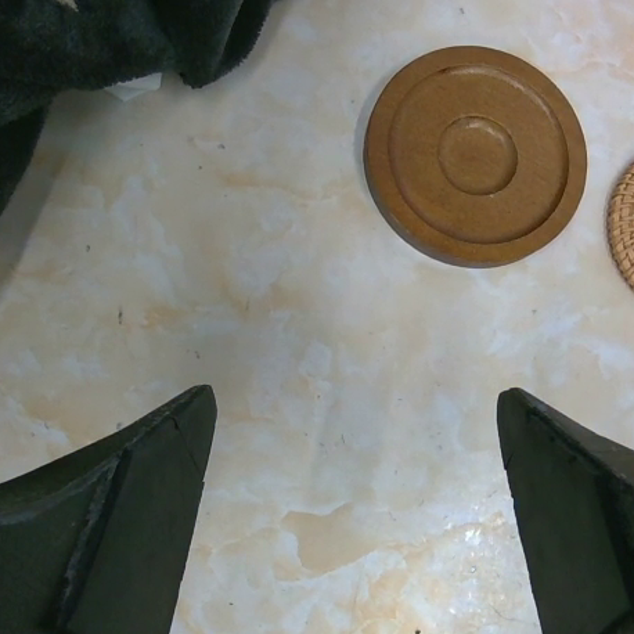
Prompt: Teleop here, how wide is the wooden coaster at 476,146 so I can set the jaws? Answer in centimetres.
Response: I'd estimate 10.9cm.

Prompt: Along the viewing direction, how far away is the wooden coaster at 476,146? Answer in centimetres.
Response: It's roughly 26.3cm from the lens.

